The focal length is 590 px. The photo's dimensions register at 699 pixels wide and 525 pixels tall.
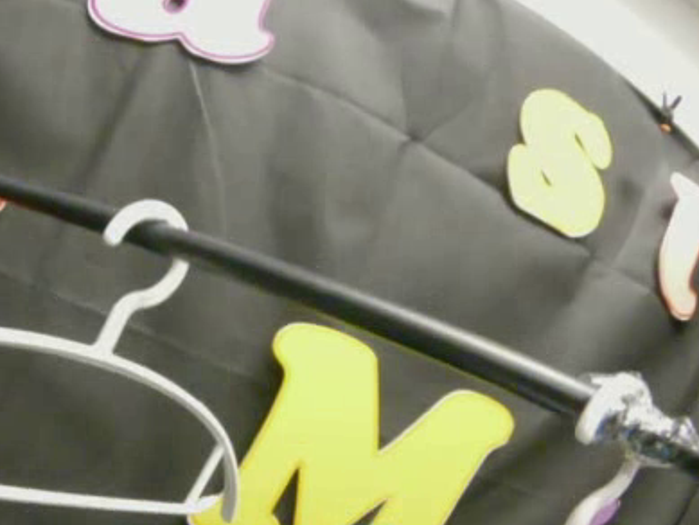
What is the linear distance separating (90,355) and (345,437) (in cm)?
41.5

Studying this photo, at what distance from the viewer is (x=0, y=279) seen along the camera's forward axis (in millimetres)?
489

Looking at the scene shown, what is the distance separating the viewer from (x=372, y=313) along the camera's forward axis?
234 millimetres

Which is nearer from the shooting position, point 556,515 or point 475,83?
point 556,515

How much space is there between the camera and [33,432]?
484mm

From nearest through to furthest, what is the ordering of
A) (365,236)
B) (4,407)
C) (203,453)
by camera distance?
1. (4,407)
2. (203,453)
3. (365,236)

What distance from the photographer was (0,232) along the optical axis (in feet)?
1.628

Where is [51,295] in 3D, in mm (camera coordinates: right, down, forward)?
(-291, 34, 507)

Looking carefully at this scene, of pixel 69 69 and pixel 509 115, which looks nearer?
pixel 69 69

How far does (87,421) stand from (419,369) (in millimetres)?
383

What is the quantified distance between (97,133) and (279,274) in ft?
1.375

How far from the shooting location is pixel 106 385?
52.0 centimetres

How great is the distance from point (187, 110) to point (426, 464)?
52.3cm

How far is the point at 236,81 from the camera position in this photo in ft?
2.050

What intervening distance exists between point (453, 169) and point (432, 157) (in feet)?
0.110

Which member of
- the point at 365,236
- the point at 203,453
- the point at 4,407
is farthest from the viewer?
the point at 365,236

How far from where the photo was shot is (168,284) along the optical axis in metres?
0.291

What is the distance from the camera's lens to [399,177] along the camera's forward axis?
692 mm

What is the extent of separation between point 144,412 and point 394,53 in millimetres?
597

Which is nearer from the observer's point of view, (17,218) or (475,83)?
(17,218)

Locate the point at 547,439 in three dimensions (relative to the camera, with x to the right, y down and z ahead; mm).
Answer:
(272, 227, 676)

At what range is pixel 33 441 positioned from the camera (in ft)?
1.585

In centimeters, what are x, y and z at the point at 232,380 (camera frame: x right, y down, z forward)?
(-11.8, 13.7, 57.1)
